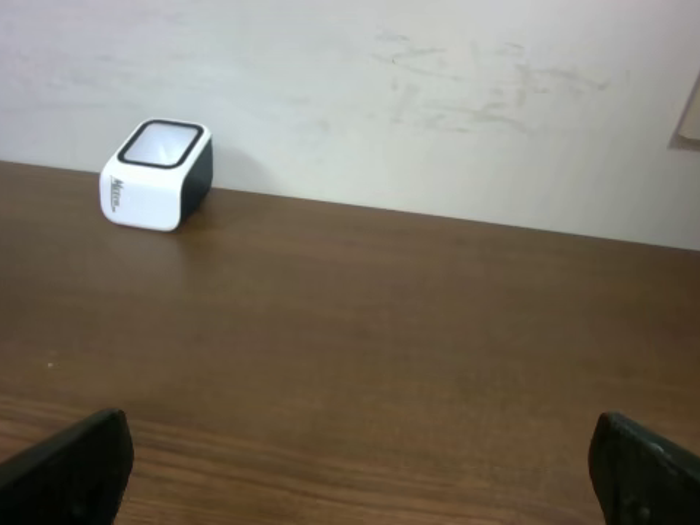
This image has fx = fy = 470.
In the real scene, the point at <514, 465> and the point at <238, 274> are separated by 290 mm, point to point.
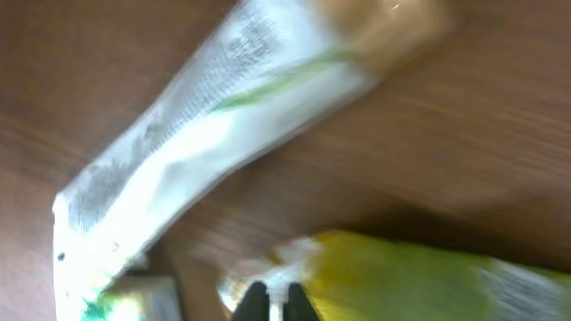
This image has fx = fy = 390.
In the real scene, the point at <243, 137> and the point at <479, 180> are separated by 92 mm, point to point.
